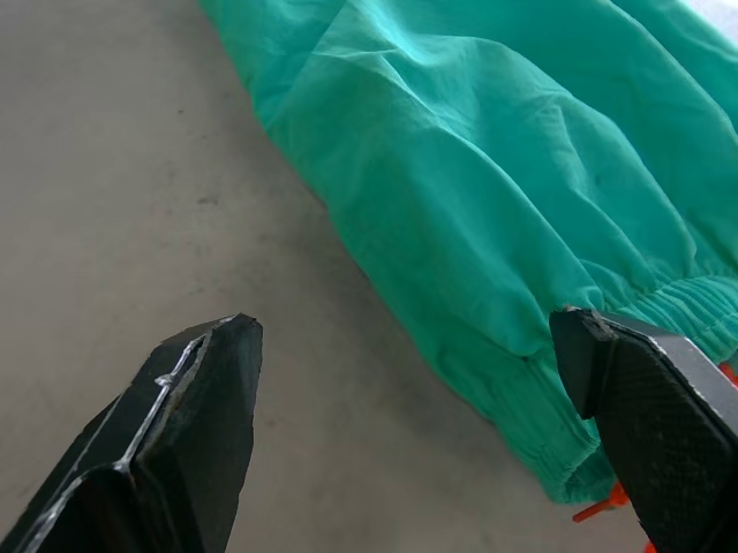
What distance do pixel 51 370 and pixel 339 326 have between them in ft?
0.294

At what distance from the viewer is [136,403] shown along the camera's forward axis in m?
0.063

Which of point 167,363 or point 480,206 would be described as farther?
point 480,206

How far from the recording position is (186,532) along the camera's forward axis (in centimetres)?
6.2

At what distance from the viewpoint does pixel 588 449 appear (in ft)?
0.352

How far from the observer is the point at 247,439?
0.086 meters

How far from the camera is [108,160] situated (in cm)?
17.4

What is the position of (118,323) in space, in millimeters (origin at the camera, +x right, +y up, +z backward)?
(-82, -15, -145)

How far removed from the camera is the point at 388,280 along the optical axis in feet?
0.482

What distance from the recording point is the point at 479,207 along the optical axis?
0.413ft

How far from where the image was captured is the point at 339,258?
156 millimetres

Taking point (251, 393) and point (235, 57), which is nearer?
point (251, 393)

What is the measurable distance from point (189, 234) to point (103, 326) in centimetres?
4.2

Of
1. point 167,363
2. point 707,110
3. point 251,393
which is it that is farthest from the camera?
point 707,110

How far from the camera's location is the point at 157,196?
16.8cm

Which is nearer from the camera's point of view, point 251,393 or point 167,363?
point 167,363

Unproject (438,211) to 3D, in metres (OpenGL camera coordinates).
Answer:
(0.019, 0.018, -0.126)

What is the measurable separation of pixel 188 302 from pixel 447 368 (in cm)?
8.8

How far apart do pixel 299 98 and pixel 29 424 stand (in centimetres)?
13.1

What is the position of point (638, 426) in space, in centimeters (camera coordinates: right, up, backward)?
(4.4, -2.5, -7.2)

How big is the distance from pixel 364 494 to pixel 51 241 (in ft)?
0.448

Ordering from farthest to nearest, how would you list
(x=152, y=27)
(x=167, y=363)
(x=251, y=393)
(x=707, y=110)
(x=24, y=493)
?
(x=152, y=27) > (x=707, y=110) > (x=24, y=493) > (x=251, y=393) > (x=167, y=363)

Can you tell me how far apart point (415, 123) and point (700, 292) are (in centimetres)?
9.5
